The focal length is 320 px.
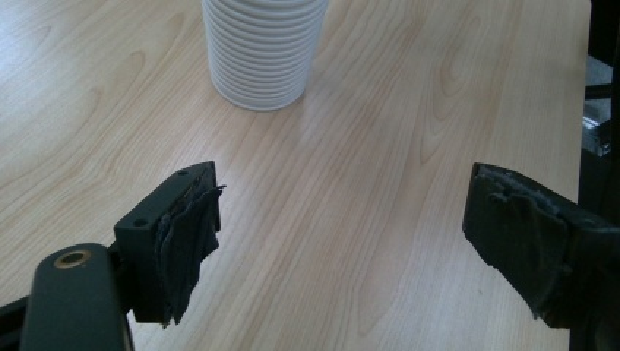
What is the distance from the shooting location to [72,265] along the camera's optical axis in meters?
0.062

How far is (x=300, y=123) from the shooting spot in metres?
0.231

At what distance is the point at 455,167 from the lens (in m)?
0.241

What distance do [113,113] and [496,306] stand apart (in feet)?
0.914

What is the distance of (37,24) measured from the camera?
0.225 m

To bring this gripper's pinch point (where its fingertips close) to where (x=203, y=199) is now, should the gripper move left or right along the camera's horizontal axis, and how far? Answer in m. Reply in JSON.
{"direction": "left", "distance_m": 0.038}

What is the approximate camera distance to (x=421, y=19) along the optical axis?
308 millimetres

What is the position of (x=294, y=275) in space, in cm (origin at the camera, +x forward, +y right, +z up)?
(18.6, -0.9, -5.9)

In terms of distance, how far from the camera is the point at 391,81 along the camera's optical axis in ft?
0.874

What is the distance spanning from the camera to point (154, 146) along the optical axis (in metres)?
0.203

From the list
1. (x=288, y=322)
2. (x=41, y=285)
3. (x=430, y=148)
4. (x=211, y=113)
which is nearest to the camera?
(x=41, y=285)

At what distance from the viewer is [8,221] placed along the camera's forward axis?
17.0 cm

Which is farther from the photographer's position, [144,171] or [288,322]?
[144,171]

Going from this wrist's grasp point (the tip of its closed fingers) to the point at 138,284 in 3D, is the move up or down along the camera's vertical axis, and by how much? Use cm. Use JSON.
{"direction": "down", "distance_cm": 2.2}

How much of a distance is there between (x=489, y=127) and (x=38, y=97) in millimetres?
331

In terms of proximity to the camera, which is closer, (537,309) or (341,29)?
(537,309)

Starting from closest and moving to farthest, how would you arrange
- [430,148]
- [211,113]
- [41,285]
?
[41,285] → [211,113] → [430,148]

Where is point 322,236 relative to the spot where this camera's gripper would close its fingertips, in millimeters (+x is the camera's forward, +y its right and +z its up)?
(88, -2, -36)

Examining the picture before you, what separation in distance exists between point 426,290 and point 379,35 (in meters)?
0.218

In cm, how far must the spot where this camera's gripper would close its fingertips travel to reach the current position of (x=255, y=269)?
9.8

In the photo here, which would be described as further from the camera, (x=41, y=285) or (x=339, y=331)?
(x=339, y=331)

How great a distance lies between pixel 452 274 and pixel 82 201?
23.0cm

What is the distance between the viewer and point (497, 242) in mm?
73

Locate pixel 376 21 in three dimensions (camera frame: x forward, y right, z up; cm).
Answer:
(29.5, 6.2, 14.4)

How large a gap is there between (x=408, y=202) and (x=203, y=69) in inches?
6.99

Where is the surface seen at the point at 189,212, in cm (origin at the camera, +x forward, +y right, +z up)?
(7.9, -3.0, -0.9)

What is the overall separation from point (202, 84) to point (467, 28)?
10.38 inches
